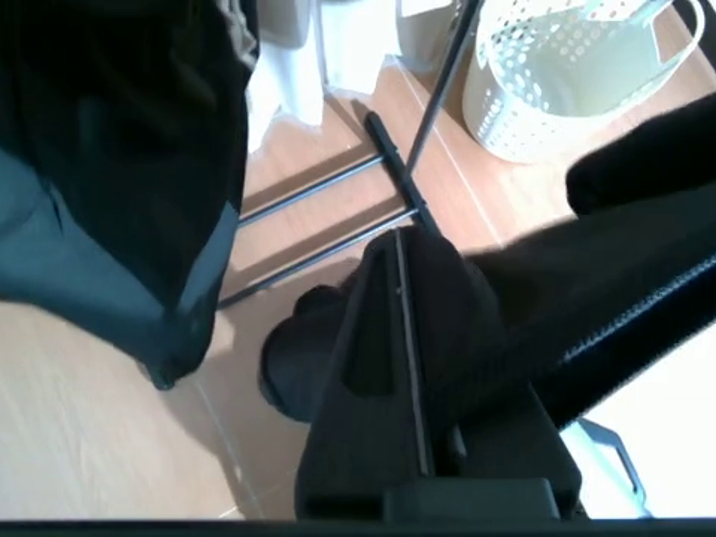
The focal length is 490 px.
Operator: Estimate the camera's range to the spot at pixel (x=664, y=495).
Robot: 116.3 centimetres
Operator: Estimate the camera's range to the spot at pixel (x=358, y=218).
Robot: 124.5 centimetres
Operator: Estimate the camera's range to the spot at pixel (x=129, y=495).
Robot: 112.1 centimetres
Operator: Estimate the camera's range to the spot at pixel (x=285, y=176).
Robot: 125.4 centimetres
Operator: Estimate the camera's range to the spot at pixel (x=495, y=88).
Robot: 100.3 centimetres
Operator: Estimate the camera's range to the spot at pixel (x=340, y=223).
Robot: 124.1 centimetres
